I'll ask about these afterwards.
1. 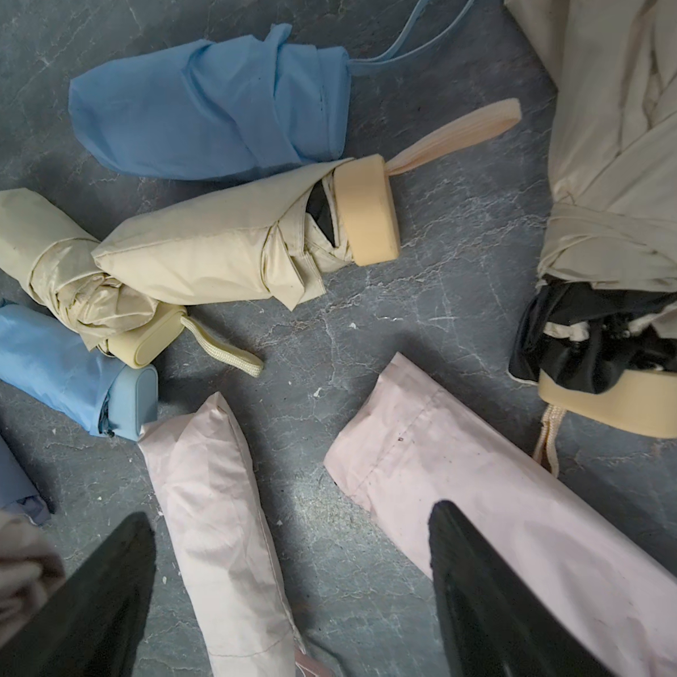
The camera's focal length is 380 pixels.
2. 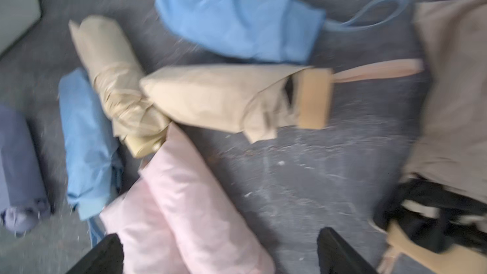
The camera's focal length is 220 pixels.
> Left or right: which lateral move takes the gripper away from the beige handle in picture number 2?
left
